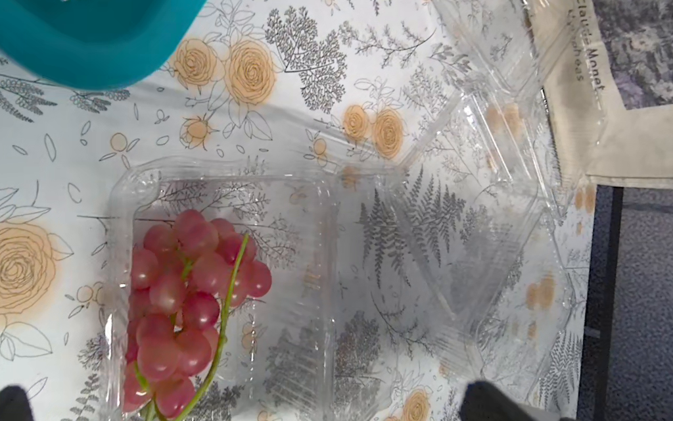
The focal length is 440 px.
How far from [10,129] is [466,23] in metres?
0.417

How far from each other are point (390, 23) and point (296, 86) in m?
0.118

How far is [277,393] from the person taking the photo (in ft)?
1.059

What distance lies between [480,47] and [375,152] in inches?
7.59

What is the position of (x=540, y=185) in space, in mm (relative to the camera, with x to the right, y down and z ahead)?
(238, -34, 607)

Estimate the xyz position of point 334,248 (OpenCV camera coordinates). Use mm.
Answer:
(-4, 26, 352)

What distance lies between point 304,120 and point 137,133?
12.7 cm

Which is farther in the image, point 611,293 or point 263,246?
point 611,293

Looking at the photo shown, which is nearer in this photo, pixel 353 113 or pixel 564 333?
pixel 353 113

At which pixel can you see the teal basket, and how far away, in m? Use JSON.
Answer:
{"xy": [25, 33], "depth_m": 0.100}

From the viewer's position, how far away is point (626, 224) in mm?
783

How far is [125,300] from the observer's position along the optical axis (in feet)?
0.751

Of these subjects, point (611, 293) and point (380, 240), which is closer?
point (380, 240)

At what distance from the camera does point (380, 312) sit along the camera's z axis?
1.311 ft

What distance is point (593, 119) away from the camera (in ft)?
1.923

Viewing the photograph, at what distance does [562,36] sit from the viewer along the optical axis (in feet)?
1.790

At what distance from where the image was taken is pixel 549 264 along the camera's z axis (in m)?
0.643

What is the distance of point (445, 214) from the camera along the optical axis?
459 millimetres
